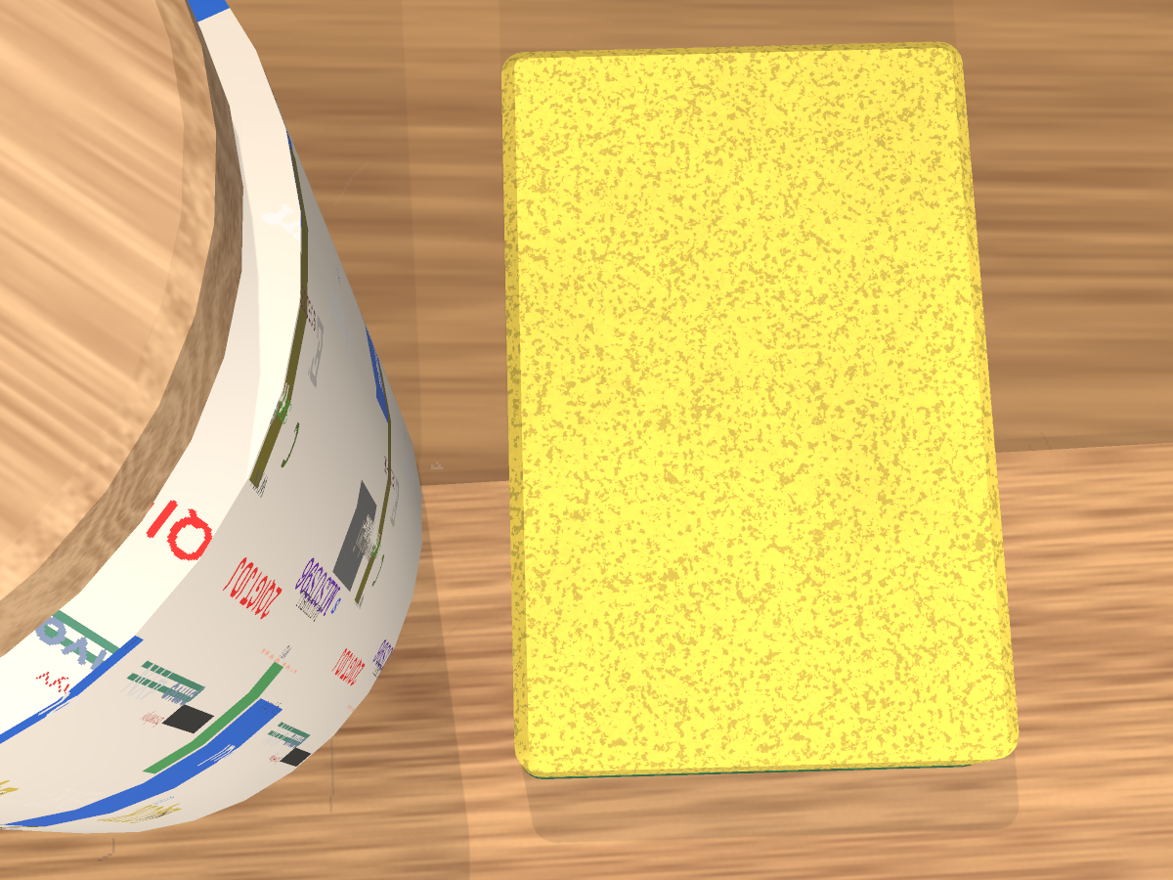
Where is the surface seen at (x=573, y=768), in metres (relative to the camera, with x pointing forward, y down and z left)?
(0.240, 0.044, 0.002)

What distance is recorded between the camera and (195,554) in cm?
14.3

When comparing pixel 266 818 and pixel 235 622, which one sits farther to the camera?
pixel 266 818

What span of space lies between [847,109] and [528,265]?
0.173 ft

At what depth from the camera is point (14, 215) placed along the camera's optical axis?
129 millimetres

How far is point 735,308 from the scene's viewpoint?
9.98 inches

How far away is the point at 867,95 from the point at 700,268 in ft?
0.121

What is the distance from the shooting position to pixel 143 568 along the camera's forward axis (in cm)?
14.1

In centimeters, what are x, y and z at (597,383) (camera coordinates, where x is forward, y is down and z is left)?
(25.1, -0.8, -0.2)

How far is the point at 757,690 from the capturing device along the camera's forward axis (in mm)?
241

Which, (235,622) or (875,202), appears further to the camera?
(875,202)

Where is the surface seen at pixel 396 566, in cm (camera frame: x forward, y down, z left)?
(23.8, 1.7, 2.6)

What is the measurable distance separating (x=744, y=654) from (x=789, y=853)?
37 mm

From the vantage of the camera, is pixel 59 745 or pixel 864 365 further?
pixel 864 365

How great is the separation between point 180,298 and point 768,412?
133mm

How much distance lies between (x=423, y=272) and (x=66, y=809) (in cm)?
11.5

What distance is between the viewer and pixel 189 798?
227mm

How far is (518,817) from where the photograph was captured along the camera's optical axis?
26.1 centimetres

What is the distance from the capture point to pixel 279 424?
0.150 meters

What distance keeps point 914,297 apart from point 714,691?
0.064 metres

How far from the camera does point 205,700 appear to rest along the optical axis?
0.179 m
